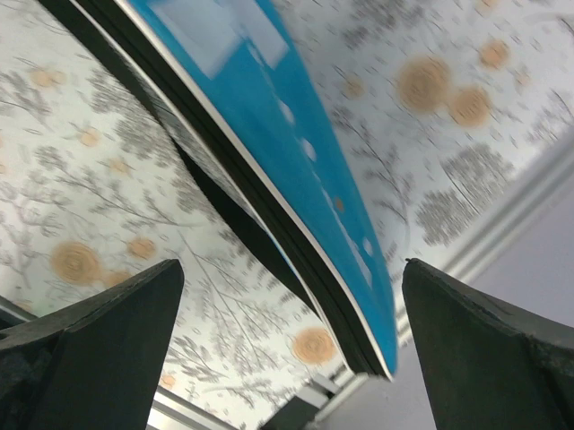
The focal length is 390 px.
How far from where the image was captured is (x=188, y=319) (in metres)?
0.338

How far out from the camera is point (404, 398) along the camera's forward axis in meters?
0.385

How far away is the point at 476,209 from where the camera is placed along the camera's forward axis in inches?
12.49

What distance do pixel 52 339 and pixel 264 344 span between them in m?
0.293

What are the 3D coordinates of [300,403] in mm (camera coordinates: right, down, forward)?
(14, 195, 396)

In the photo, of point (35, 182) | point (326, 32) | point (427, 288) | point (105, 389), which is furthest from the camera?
point (35, 182)

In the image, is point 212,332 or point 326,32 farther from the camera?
point 212,332

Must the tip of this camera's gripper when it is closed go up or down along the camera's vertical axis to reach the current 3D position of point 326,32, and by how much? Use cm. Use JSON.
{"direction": "up", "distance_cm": 14.6}

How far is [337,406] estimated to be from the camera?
40.7cm

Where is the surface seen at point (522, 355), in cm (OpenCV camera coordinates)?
(4.4, 2.6, 7.0)

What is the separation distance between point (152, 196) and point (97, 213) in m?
0.046

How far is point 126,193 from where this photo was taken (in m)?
0.299

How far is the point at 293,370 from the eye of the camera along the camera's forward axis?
0.363 m

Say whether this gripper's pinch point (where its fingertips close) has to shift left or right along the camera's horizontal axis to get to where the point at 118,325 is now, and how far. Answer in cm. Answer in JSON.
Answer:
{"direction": "left", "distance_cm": 4.4}

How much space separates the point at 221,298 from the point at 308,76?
194 mm

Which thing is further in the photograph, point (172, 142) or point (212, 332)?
point (212, 332)

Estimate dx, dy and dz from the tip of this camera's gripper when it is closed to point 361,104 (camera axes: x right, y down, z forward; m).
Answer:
(0.054, -0.101, 0.136)

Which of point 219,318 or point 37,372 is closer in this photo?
point 37,372

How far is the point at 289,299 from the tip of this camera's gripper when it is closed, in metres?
0.196

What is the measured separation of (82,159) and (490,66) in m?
0.307

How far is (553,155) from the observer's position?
308 millimetres

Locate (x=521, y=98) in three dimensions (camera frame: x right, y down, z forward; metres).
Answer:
(0.177, -0.088, 0.289)

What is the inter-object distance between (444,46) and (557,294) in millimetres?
247

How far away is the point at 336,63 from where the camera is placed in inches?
10.81

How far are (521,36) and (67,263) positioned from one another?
388 millimetres

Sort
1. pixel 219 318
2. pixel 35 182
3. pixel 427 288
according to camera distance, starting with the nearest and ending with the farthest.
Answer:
pixel 427 288, pixel 35 182, pixel 219 318

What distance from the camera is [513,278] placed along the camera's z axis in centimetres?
34.7
